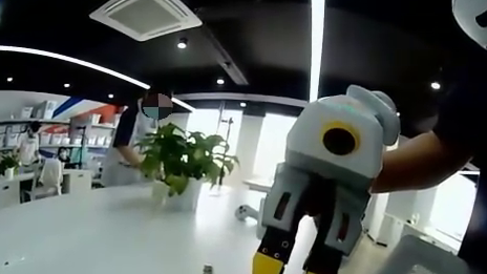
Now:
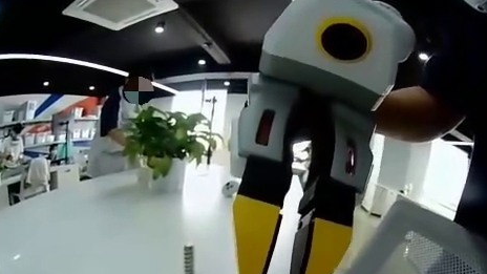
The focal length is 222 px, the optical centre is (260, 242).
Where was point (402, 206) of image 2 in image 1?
[408, 241]
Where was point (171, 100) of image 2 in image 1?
[187, 116]
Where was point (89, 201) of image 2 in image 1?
[103, 210]
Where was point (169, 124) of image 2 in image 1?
[188, 143]
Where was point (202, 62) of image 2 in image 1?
[220, 81]
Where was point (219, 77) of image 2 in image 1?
[236, 97]
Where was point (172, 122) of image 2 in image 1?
[191, 141]
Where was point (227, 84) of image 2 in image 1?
[243, 105]
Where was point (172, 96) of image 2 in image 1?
[189, 112]
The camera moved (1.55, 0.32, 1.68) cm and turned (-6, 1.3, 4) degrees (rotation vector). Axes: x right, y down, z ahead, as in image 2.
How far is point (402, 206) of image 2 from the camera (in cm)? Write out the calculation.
Match in image 1: (408, 241)
Lens distortion: too large to triangulate
Depth by eye: about 26.1 cm
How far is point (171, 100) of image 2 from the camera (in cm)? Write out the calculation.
Match in image 1: (187, 116)
Lens distortion: too large to triangulate
Depth by eye: about 413.6 cm
